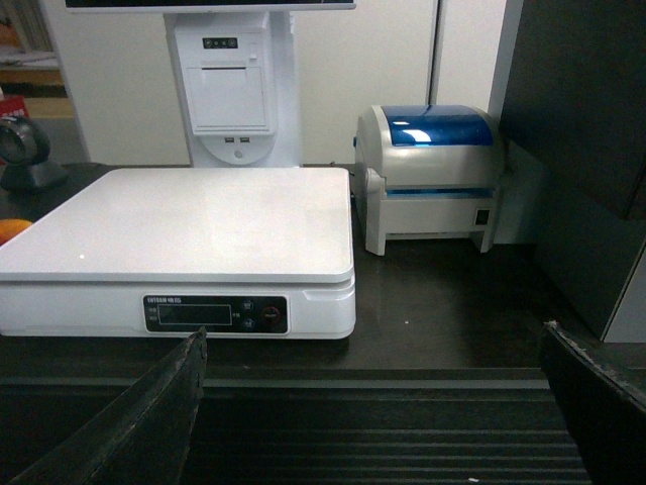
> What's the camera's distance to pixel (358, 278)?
Around 20.1 inches.
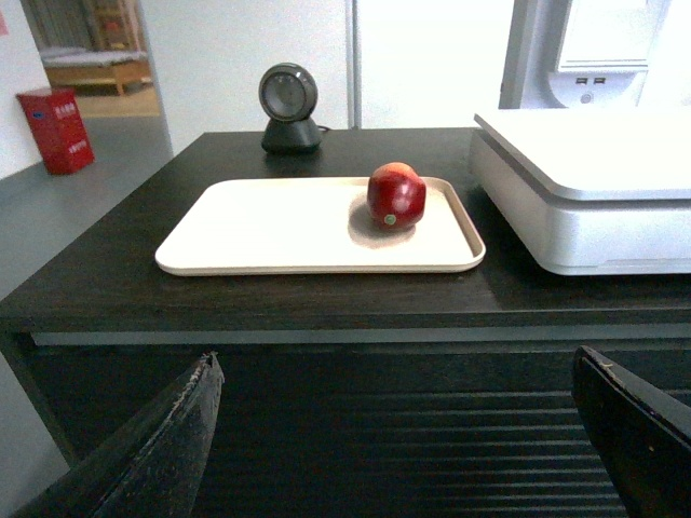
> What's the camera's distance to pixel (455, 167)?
Around 24.8 inches.
